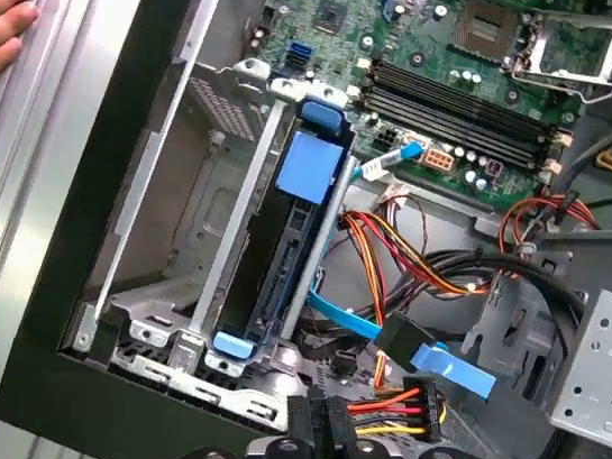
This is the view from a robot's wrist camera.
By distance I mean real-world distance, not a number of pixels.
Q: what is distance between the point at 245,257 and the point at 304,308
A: About 11.4 cm
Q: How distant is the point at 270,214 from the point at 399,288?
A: About 12.6 cm
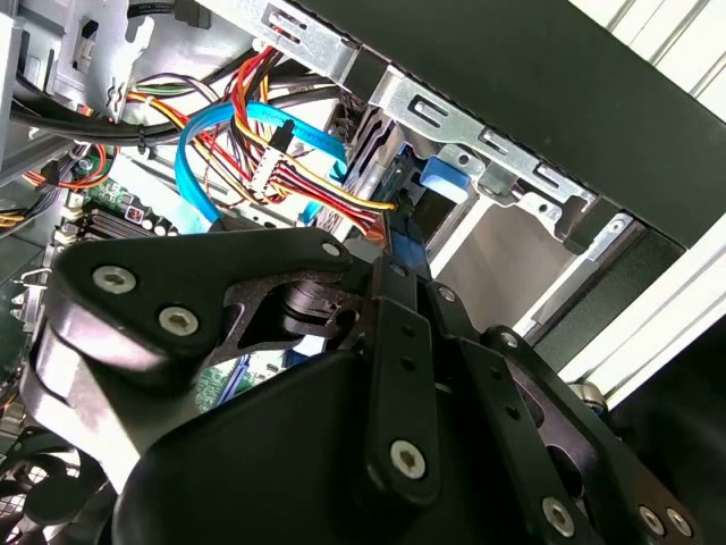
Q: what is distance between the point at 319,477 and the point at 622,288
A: About 14.4 cm
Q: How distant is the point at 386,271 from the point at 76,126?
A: About 19.2 cm
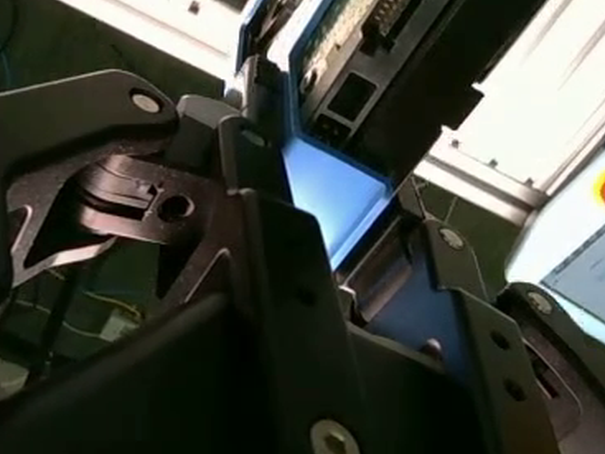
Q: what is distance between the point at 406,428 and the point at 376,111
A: About 6.3 cm
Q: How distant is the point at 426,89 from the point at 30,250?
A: About 7.5 cm
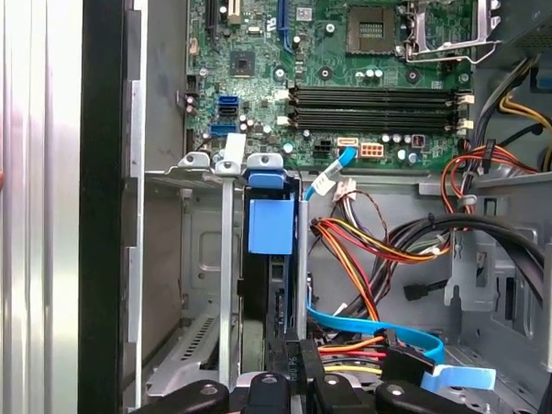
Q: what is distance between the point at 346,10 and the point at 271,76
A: About 8.6 cm
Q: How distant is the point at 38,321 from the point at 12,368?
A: About 5.1 cm
